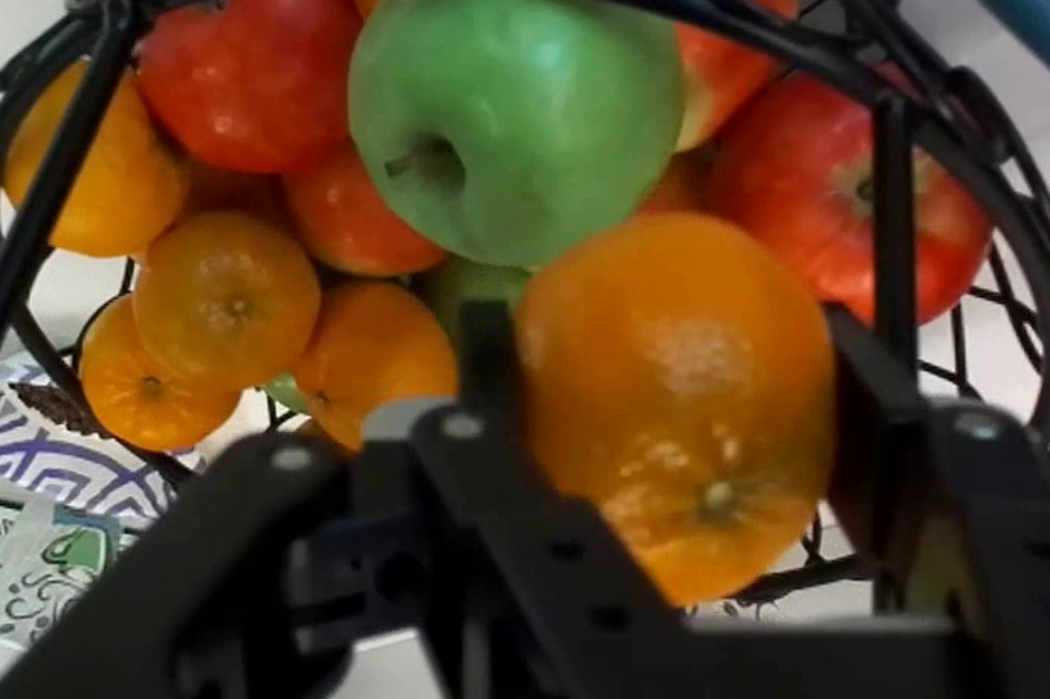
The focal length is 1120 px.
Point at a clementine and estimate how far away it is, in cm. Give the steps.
Position in the image: (682, 426)
Endpoints: (558, 260), (812, 517)
Size in pixels = sqrt((812 - 558)**2 + (517 - 260)**2) = 361 px
Actual size ~ 4.8 cm
Distance from the camera = focal length * actual size / size in pixels = 1120 * 4.8 / 361 = 14.9 cm
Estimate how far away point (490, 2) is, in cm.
21.9
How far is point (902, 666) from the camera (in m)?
0.09
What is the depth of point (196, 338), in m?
0.32
